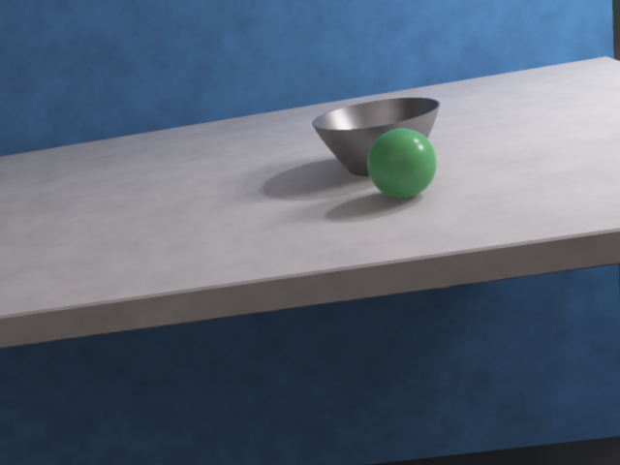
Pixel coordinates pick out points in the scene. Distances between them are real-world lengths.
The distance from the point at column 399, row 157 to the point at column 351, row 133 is 10 cm.
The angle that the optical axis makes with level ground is 20 deg.
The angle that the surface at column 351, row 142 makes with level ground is 64 deg.
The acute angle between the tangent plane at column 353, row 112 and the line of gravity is 22 deg.
